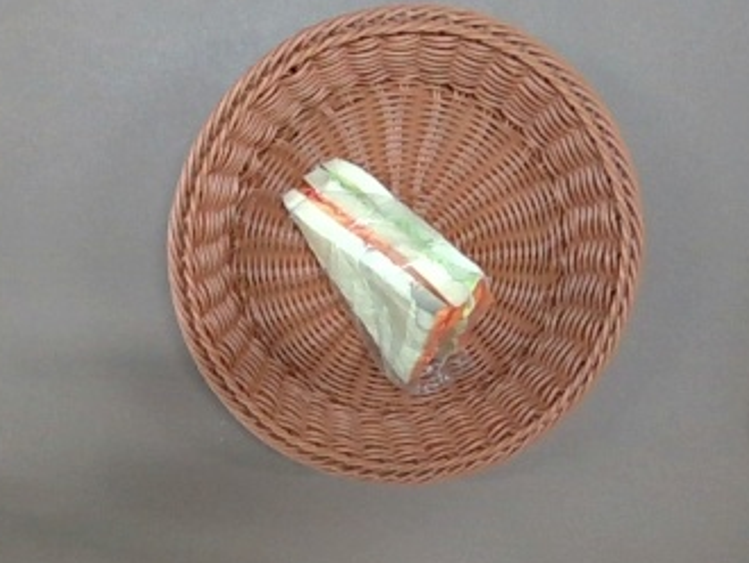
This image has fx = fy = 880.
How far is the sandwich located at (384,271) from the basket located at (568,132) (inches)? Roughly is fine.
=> 6 inches.
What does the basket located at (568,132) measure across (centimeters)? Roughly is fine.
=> 29 centimeters.
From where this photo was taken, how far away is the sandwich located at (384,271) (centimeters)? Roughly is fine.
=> 49 centimeters.
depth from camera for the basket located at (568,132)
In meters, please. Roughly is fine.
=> 0.54 meters.
